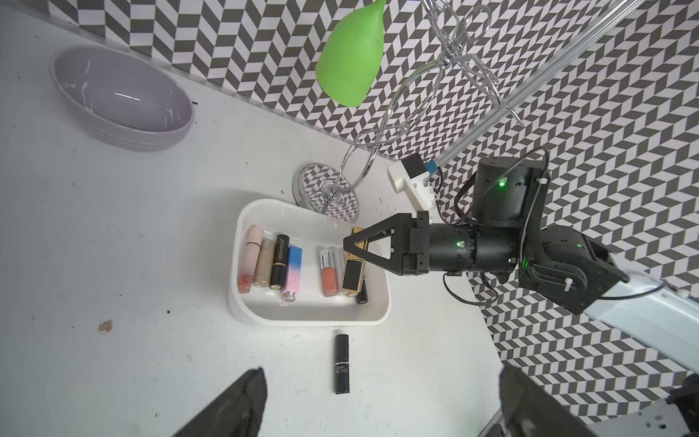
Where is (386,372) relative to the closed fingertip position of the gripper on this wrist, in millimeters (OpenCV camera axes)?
(28, 182, 348)

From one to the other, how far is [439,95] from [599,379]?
78.9 cm

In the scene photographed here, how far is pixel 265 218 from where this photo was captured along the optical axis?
1.253ft

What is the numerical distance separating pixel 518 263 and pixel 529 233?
39mm

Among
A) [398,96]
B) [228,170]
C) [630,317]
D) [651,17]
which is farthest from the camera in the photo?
[651,17]

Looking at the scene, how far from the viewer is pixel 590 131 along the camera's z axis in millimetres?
620

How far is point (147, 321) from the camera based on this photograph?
26.7 cm

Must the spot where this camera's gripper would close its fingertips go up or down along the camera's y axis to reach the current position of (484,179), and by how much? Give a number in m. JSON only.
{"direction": "up", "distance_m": 0.106}

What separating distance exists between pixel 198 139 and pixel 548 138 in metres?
0.833

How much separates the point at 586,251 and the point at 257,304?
0.393 metres

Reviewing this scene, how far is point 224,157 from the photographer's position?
1.375 feet

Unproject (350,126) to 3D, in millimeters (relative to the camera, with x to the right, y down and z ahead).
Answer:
(-54, -276, 668)

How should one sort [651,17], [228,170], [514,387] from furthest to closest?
[651,17] → [228,170] → [514,387]

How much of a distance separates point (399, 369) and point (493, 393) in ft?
1.103

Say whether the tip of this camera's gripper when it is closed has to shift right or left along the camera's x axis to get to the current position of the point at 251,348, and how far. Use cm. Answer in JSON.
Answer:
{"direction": "left", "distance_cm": 15.6}

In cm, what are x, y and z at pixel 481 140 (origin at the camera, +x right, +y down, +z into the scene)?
(36.9, -29.6, 81.3)

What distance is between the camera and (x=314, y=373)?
35.8 cm

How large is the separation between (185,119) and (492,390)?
833mm

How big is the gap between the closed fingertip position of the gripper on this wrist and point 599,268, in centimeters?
25.7

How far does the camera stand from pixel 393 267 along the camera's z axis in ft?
0.926

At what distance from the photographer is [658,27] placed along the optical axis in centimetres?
54.3

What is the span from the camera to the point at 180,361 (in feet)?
0.881

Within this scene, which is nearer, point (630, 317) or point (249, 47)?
point (630, 317)

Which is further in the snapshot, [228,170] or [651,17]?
[651,17]

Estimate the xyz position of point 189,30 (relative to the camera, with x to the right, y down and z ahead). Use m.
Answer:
(-0.294, -0.309, 0.395)

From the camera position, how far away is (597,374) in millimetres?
601

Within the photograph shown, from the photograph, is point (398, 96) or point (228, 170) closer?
point (398, 96)
